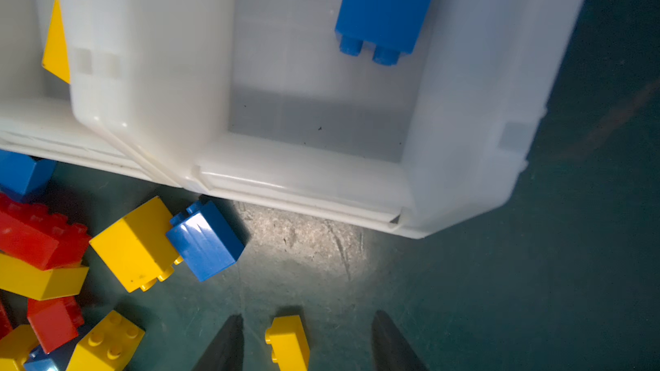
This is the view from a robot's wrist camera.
Question: Ignoring the half of the frame that the small yellow brick at [7, 273] is missing from, which half remains to look at, right or left?
Answer: Left

Question: Would a gripper moving from the small yellow brick at [7, 273] to the yellow lego at [132, 246] need to go rightward in the frame?
Answer: Yes

Question: If a tool sits on the left side of the yellow lego at [132, 246] in the camera's view and pushes it sideways, will the yellow lego at [132, 246] move away from the gripper?
Answer: No

